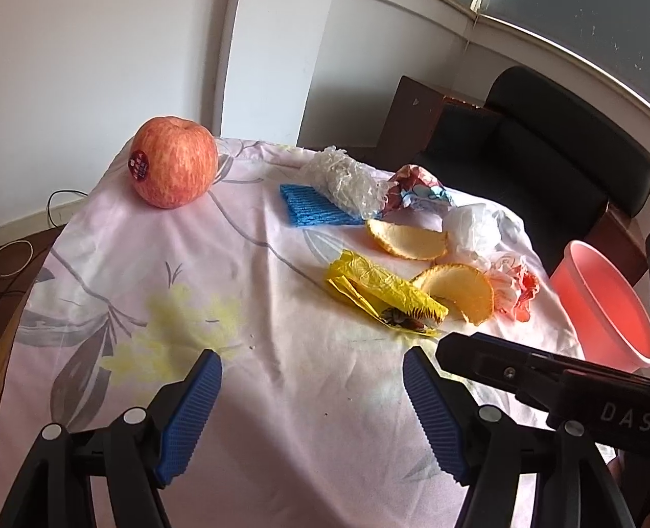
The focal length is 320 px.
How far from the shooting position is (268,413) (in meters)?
0.154

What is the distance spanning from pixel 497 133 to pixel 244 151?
1.148 meters

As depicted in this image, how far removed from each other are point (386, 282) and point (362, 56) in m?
1.256

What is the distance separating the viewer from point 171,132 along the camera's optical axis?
0.212 meters

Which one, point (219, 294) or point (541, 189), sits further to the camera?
point (541, 189)

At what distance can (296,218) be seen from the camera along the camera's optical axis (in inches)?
10.62

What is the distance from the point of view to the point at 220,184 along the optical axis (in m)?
0.292

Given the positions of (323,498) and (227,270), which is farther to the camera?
(227,270)

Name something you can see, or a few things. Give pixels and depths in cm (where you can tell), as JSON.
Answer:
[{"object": "black chair", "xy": [547, 150], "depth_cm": 93.2}, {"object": "yellow wrapper", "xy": [381, 291], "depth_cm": 21.8}, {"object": "pink floral cloth", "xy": [266, 436], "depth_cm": 14.5}, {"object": "red apple", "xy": [174, 168], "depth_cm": 21.7}, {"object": "pink bin", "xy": [603, 304]}]

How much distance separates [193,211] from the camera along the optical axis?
0.256m

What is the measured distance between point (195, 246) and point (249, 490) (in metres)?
0.175

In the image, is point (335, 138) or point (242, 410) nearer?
point (242, 410)

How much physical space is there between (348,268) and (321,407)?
0.099 m

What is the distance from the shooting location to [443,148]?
945 mm

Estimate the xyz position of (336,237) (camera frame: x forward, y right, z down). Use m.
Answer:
(0.277, 0.010, -0.024)

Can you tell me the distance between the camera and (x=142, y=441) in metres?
0.062

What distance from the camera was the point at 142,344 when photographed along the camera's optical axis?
16.1 cm

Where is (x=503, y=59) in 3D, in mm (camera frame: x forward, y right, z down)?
(1140, 899, -1026)
